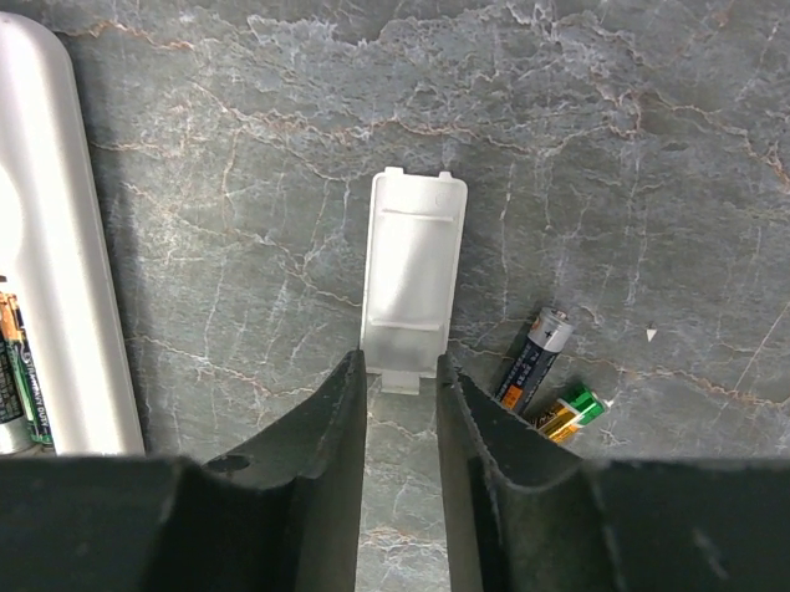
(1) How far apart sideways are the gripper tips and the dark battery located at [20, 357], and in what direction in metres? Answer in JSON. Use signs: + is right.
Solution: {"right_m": -0.094}
